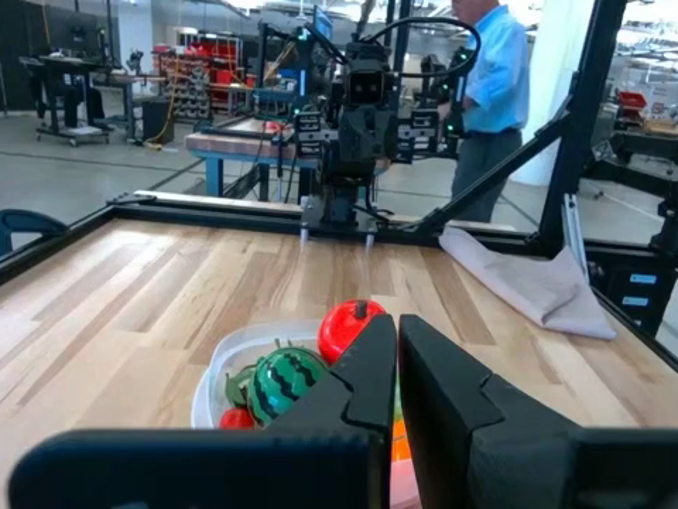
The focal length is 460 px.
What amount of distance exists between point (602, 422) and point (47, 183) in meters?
4.33

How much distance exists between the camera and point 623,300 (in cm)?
79.9

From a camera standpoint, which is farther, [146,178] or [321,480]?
[146,178]

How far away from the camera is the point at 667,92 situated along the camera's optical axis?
385.9 cm

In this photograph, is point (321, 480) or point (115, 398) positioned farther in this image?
point (115, 398)

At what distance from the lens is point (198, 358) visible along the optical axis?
0.42 m

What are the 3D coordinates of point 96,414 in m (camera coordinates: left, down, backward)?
(0.177, 0.118, -0.341)

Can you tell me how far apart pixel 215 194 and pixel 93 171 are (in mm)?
2940

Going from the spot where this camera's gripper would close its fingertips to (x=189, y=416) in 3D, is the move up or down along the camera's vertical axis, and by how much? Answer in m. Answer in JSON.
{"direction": "down", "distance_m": 0.101}

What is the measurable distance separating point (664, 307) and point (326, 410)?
3.120 ft

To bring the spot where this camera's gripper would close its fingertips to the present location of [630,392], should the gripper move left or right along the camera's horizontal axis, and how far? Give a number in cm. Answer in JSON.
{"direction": "right", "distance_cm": 26.3}

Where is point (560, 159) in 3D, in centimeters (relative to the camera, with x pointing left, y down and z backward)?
(-36.0, -15.5, -72.5)

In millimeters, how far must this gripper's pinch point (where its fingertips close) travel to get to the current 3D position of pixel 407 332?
16

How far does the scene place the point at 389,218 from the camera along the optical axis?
2.747 feet

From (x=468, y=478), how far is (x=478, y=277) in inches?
24.17

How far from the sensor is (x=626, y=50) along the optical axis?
3999 millimetres

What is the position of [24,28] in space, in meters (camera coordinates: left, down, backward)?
(3.037, -2.184, -4.572)

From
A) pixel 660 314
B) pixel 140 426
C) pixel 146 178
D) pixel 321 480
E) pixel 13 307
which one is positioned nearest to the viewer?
pixel 321 480

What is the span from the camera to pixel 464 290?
605mm

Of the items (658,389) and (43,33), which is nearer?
(658,389)

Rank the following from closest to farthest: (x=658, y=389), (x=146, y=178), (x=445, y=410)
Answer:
(x=445, y=410) → (x=658, y=389) → (x=146, y=178)

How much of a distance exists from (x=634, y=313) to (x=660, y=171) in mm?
290

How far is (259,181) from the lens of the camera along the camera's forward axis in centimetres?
208.6

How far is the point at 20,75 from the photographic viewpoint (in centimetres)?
467.6

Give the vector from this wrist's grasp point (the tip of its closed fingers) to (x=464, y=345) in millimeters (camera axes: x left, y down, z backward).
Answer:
(-116, 76, -365)

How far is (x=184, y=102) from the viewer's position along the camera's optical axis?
4.77m

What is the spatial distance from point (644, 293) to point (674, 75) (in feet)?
13.70
